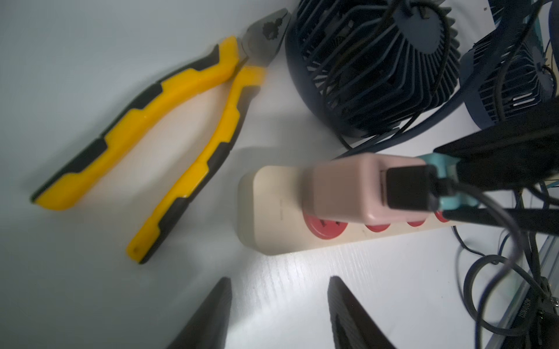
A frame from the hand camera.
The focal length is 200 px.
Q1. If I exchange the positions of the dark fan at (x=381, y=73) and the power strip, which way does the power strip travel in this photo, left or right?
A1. Right.

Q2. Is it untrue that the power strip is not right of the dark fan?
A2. No.

